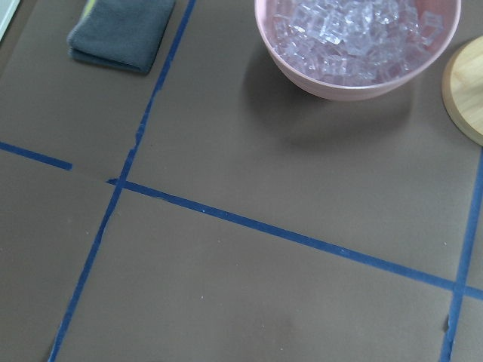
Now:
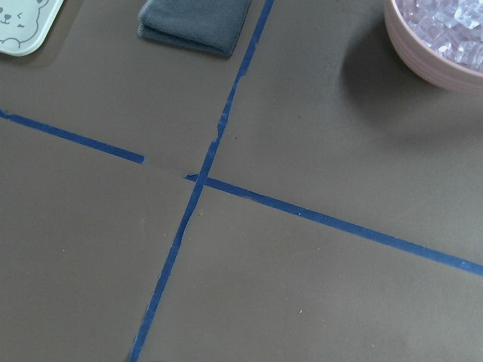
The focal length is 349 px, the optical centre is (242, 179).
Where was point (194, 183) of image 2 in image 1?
[114, 186]
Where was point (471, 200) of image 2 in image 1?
[351, 194]
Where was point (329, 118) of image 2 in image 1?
[232, 126]
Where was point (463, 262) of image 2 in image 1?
[342, 249]
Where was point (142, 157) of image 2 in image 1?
[70, 164]
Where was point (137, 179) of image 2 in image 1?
[65, 185]
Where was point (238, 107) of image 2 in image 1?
[153, 118]
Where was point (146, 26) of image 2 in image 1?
[74, 48]
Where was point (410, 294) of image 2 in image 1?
[296, 279]
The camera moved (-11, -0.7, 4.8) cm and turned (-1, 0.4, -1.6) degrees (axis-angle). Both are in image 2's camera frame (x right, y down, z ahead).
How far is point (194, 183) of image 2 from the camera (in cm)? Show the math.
Same point in image 1: (114, 186)
Lens distortion: small
Corrected for the turn = (114, 186) rotated by (1, -0.4, 1.6) degrees = (111, 176)
Disparity in x = 111 - 194 = -83 px
Pixels from centre = 111 - 242 = -131 px
Depth = (focal length * move right - pixels from centre * move ahead) / disparity = (349 * (-11) - (-131) * 4.8) / (-83) = (-3839 - (-628.8)) / (-83) = -3210.2 / (-83) = 38.7 cm
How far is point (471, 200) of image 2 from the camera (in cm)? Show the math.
Same point in image 1: (351, 194)
Lens distortion: small
Corrected for the turn = (351, 194) rotated by (1, -0.4, 1.6) degrees = (348, 191)
Disparity in x = 348 - 471 = -123 px
Pixels from centre = 348 - 242 = 106 px
Depth = (focal length * move right - pixels from centre * move ahead) / disparity = (349 * (-11) - 106 * 4.8) / (-123) = (-3839 - 508.8) / (-123) = -4347.8 / (-123) = 35.3 cm
